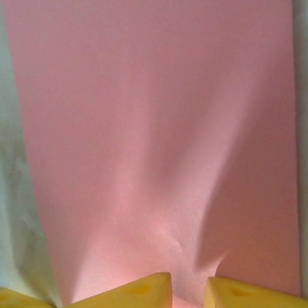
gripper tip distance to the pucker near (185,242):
1.5 cm
